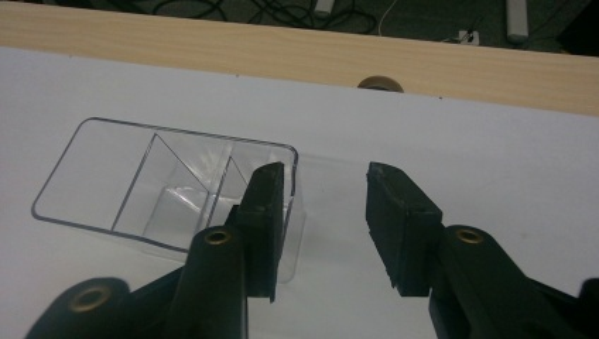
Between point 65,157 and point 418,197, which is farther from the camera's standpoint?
point 65,157

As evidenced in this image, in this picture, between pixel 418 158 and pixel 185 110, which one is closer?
pixel 418 158

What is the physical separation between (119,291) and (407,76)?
13.00 inches

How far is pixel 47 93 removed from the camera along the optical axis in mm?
324

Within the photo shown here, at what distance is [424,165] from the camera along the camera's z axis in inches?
10.20

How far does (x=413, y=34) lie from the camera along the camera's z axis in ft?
4.044

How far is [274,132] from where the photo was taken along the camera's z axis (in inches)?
11.19

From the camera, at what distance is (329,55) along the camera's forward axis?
13.63 inches

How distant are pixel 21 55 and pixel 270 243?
441mm

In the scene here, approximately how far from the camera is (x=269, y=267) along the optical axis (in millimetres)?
77

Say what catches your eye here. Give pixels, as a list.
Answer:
- end wall (293, 185)

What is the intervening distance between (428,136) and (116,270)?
11.11 inches

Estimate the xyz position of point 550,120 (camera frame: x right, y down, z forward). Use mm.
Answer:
(221, -43, 268)

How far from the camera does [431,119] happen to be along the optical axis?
10.93 inches

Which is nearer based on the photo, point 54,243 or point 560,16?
point 54,243

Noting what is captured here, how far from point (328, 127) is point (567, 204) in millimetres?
198

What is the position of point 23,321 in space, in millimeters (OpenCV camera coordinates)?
(-207, 114, 230)

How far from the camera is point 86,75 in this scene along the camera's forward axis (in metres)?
0.331
